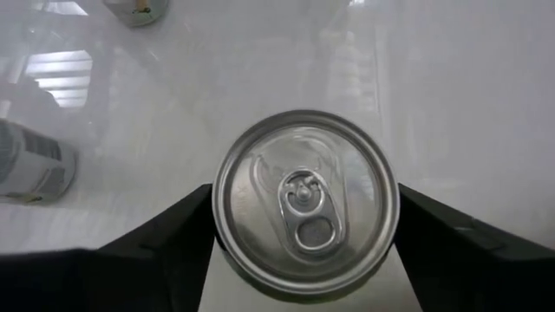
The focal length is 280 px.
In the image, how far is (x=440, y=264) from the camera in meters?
0.07

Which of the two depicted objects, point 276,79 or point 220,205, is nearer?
point 220,205

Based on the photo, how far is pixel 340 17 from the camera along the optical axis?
0.786 feet

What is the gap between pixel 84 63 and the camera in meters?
0.26

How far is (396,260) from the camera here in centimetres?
18.2

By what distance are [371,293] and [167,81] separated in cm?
22.6

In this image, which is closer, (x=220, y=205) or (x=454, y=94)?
(x=220, y=205)

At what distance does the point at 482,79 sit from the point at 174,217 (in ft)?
0.77

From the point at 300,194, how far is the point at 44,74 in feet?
0.98

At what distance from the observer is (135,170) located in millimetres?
222

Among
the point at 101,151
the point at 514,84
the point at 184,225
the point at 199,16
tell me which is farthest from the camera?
the point at 199,16

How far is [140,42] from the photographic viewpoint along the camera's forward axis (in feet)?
0.85

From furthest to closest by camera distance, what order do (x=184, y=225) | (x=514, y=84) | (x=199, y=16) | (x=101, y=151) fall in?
1. (x=199, y=16)
2. (x=101, y=151)
3. (x=514, y=84)
4. (x=184, y=225)

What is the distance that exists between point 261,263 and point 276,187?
0.89 inches

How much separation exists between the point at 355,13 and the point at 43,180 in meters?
0.28

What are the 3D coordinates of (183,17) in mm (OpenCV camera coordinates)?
(-87, -128, 261)

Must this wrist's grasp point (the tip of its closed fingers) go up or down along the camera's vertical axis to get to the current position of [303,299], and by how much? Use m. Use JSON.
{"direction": "down", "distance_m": 0.023}

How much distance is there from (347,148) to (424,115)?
0.15 m

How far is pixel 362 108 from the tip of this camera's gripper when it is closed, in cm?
12.9

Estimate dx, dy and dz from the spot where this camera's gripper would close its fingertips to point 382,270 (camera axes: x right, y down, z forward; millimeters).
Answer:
(58, 57, 73)

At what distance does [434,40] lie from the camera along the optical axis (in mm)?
222

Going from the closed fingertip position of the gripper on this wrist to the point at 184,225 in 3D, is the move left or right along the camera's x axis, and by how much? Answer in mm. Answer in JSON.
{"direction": "left", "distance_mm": 35}

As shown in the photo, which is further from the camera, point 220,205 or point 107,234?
point 107,234

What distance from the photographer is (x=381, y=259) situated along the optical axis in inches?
3.17

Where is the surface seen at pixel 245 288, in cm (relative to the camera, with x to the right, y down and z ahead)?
(-2.1, 9.0, 18.9)

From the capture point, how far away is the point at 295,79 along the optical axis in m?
0.23

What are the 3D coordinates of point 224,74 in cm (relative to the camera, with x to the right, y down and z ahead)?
(-4.5, -6.7, 23.7)
